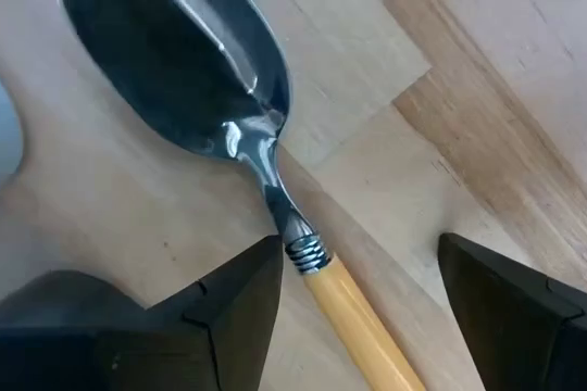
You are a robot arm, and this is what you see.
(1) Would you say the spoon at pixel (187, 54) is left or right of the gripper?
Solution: left
